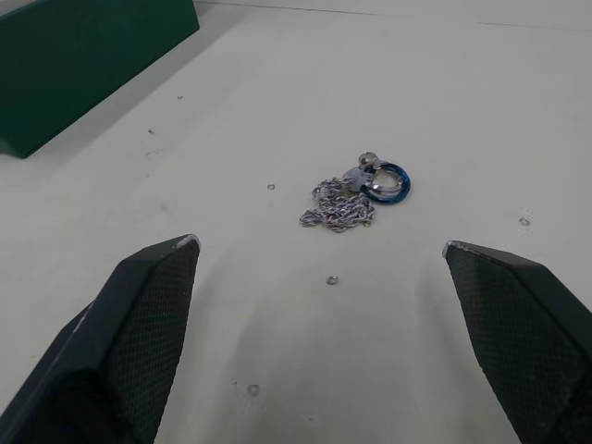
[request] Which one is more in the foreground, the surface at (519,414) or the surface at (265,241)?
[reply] the surface at (519,414)
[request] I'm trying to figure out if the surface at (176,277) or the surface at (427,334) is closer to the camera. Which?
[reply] the surface at (176,277)
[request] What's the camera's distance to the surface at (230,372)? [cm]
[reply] 10.5 cm
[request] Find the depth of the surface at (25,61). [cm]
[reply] 17.6 cm
